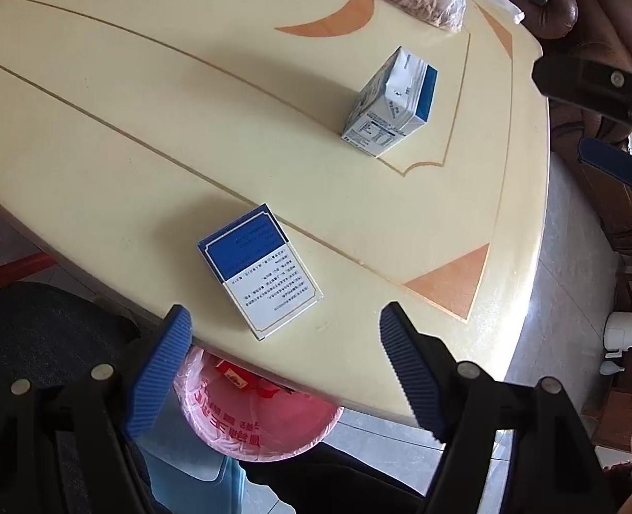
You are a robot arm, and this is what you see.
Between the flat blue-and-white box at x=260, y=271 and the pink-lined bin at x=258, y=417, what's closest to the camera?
the flat blue-and-white box
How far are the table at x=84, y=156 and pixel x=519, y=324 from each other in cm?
~52.2 cm
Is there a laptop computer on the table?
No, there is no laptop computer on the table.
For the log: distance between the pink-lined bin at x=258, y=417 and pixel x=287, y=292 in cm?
~43.0 cm
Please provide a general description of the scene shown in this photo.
The photo looks down on a cream-coloured table with a curved edge and orange-brown decorative shapes, on which two blue-and-white boxes rest. Black gripper fingers with ridged blue pads appear at the edges of the view. Below the table edge are a bin with a pink liner and a grey tiled floor.
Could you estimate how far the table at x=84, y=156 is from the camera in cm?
~20.7 cm
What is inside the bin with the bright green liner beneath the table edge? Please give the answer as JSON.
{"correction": "The liner of the bin is pink, not bright green.", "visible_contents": "a red item with some yellow on it"}
